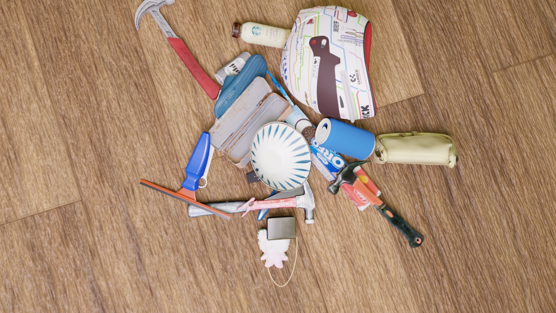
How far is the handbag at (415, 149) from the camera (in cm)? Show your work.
Edges: (375, 145), (456, 151)
Actual size across the line of sight ≈ 22.2 cm
Size in the image = √((456 − 375)² + (151 − 145)²) = 81 px
Focal length ≈ 400 px
Depth = focal length × actual size ÷ size in the image = 400 × 22.2 ÷ 81 = 109.6 cm
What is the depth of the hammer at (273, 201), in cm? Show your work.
Edges: (187, 205), (314, 205)
Actual size across the line of sight ≈ 32.9 cm
Size in the image = 314 − 187 = 127 px
Depth = focal length × actual size ÷ size in the image = 400 × 32.9 ÷ 127 = 103.6 cm
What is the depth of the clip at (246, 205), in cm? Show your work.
Edges: (237, 210), (254, 197)
Actual size across the line of sight ≈ 5.4 cm
Size in the image = √((254 − 237)² + (210 − 197)²) = 21 px
Depth = focal length × actual size ÷ size in the image = 400 × 5.4 ÷ 21 = 102.9 cm
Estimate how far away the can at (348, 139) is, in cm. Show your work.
Edges: (316, 128), (374, 149)
Actual size across the line of sight ≈ 16.1 cm
Size in the image = √((374 − 316)² + (149 − 128)²) = 62 px
Depth = focal length × actual size ÷ size in the image = 400 × 16.1 ÷ 62 = 103.9 cm
